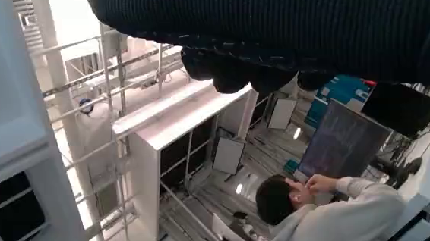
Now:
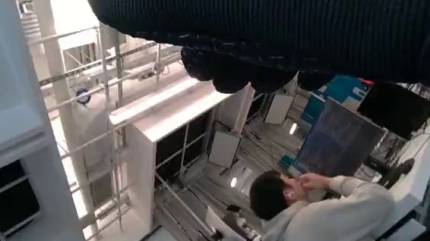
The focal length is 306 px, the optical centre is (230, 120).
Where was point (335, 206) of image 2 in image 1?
[343, 208]
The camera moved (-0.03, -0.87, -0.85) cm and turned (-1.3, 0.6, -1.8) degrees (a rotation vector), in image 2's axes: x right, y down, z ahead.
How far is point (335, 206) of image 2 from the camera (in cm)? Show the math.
Same point in image 1: (343, 208)
Lens distortion: small
Corrected for the turn = (343, 208) rotated by (1.3, -0.6, 1.8) degrees = (336, 204)
Shift in y = 204 − 206 = -2 px, too small to triangulate
Depth ≈ 105.2 cm
